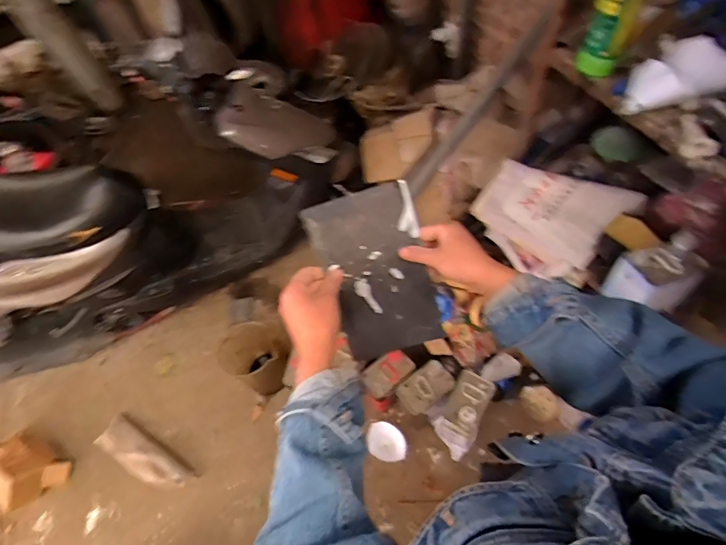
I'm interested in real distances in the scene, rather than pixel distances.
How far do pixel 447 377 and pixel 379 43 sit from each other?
1.545 meters

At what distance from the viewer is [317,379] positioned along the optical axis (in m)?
0.463

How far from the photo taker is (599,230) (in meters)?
1.169

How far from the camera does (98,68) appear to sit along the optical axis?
238.2 centimetres

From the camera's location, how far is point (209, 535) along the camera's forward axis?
4.612 ft

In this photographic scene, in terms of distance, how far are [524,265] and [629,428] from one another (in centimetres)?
101.6

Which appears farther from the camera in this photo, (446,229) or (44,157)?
(44,157)

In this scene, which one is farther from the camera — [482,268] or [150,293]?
[150,293]

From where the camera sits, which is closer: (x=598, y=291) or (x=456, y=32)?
(x=598, y=291)

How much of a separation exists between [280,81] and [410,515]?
2068 mm

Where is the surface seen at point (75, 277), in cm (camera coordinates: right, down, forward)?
(-87.6, 1.5, 136.3)

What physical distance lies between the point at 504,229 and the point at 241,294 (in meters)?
1.182

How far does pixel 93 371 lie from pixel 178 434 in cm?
43.5

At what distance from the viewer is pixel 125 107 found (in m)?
2.429

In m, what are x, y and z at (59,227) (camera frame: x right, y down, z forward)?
(-0.898, -0.135, 1.320)

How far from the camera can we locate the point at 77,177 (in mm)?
1349

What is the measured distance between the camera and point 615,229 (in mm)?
1149

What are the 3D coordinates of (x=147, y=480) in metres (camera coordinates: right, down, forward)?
(-0.717, 0.693, 1.489)

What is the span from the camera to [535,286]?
1.577 ft

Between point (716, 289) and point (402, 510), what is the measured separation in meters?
1.110

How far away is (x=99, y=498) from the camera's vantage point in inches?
59.12

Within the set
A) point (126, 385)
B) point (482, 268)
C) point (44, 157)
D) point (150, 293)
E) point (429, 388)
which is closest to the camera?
point (482, 268)

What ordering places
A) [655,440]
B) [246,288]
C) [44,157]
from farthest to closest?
[44,157] → [246,288] → [655,440]
